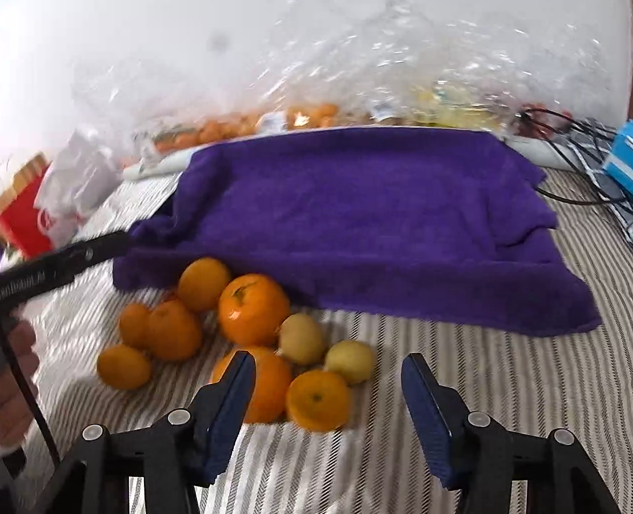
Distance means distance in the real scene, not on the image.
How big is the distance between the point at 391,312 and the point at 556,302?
104 millimetres

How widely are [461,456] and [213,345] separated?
17.1 centimetres

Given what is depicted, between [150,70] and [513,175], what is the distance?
1.456 ft

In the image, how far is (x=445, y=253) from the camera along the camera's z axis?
203mm

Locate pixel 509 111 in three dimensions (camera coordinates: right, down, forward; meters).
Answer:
(0.192, -0.153, 0.242)

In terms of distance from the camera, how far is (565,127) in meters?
0.258

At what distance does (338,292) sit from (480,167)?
0.199m

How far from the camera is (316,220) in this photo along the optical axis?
26.2cm

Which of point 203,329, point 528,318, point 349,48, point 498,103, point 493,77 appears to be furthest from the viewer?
point 349,48

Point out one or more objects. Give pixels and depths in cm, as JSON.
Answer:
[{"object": "purple towel", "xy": [362, 219], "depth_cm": 25.1}, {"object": "small orange", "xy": [318, 400], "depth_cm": 12.6}]

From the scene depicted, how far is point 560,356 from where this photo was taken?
0.438 ft

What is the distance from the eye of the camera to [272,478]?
0.123 m

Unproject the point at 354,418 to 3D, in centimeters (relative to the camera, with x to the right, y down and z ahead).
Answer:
(1.9, 8.3, 14.2)

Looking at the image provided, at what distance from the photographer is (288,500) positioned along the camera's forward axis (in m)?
0.114

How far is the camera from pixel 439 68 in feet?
1.032

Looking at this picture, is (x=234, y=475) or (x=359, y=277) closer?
(x=234, y=475)

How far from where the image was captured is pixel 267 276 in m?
0.193

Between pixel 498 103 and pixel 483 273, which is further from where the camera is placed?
pixel 498 103
